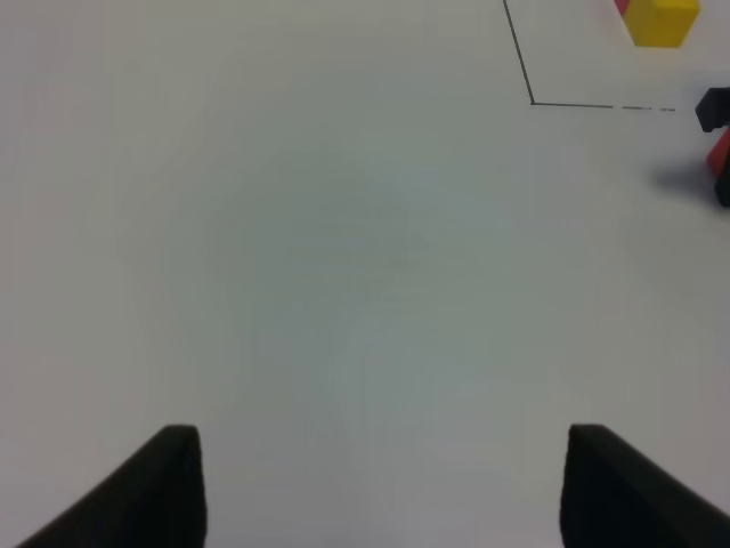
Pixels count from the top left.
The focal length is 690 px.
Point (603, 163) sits 17.5 in from the camera.
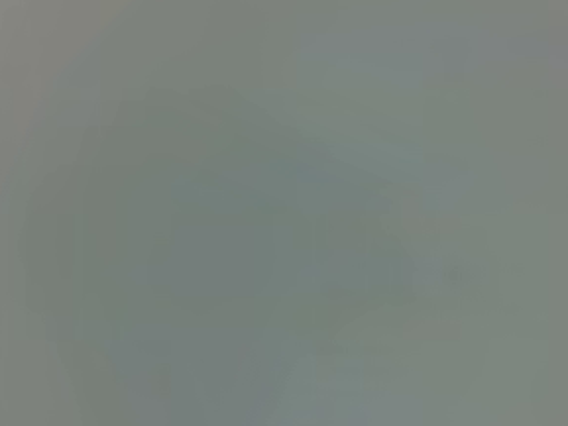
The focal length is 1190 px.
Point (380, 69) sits 18.1 in from the camera.
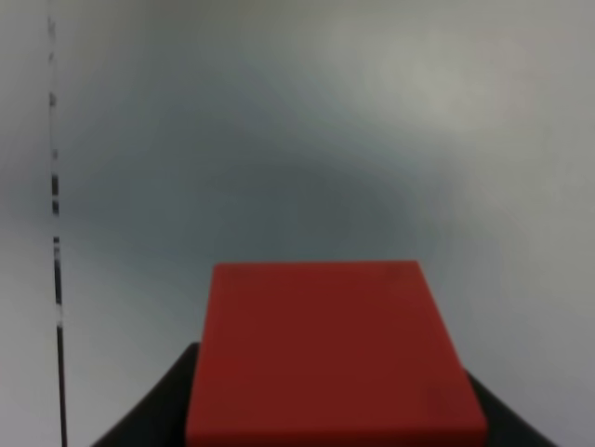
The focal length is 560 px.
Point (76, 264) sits 8.2 in from the camera.
